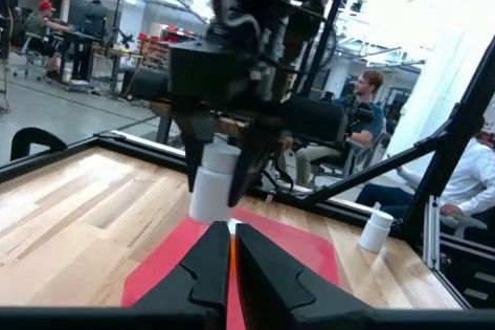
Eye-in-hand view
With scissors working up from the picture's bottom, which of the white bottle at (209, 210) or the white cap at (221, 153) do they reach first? the white bottle
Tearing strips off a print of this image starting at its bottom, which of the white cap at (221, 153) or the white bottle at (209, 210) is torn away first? the white bottle
